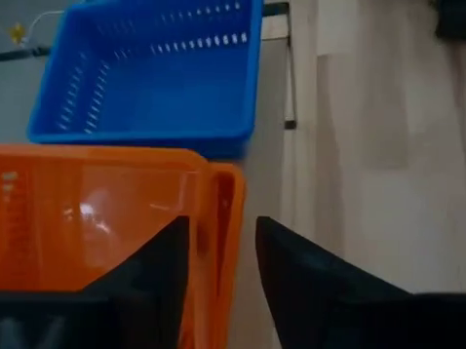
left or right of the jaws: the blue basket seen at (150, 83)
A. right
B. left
B
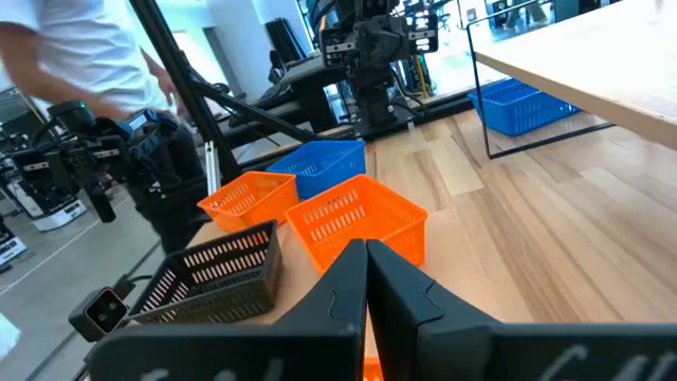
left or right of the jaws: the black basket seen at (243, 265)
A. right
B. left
B
